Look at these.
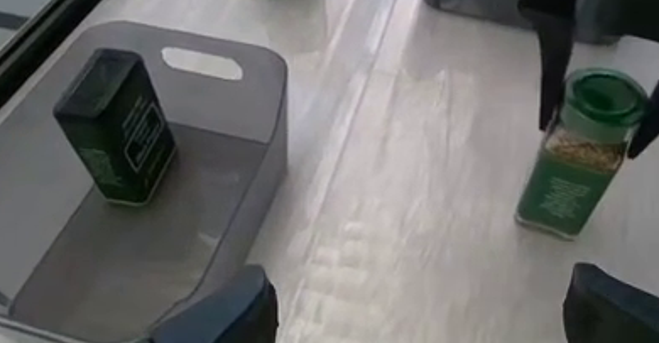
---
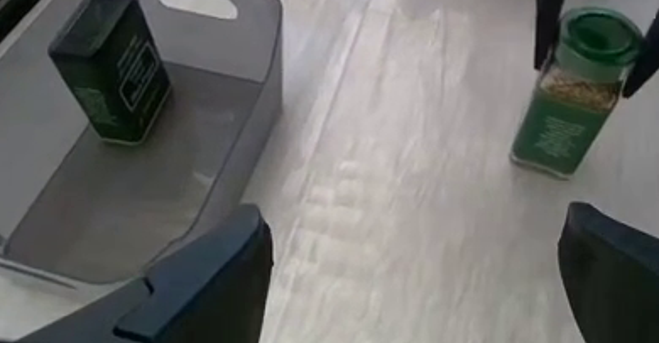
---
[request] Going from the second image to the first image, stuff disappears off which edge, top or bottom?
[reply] bottom
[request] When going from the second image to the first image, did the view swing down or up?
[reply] up
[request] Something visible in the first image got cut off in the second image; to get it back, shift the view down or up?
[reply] up
